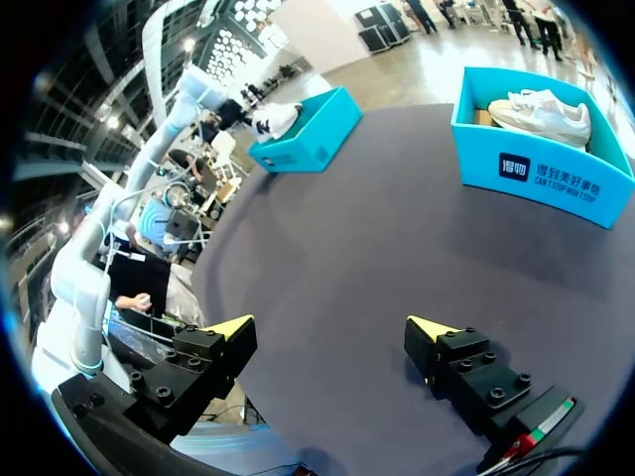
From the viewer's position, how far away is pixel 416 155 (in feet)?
1.446

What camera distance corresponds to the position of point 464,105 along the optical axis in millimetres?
285

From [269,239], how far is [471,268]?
1.742 ft

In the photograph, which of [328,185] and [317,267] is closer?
[317,267]

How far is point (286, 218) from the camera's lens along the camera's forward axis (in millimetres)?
607

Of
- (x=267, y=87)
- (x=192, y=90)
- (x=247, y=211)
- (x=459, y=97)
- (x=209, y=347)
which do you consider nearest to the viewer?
(x=209, y=347)

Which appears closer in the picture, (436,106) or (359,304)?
(359,304)

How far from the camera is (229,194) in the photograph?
2.216 m

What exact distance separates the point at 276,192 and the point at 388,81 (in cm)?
306.6

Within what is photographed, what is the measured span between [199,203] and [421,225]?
352.6cm

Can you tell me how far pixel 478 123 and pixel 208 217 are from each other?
144.26 inches

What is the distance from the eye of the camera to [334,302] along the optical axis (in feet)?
1.282

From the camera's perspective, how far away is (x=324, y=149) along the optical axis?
0.594m

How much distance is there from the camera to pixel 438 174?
385 millimetres

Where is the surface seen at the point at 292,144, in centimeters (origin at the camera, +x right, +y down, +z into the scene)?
(-11.2, -28.3, 54.0)

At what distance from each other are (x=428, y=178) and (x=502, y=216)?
7.01 inches

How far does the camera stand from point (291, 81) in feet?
17.010

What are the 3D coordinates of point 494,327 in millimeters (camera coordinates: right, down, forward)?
(236, 121, 215)

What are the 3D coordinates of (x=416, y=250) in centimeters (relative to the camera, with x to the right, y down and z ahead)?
(14.9, 1.2, 34.6)

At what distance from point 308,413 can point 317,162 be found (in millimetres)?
634

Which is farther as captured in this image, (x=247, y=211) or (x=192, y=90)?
(x=247, y=211)

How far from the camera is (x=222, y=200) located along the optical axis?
86.07 inches

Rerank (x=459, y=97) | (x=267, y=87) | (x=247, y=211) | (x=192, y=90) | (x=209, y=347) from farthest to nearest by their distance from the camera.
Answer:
(x=267, y=87), (x=247, y=211), (x=192, y=90), (x=459, y=97), (x=209, y=347)
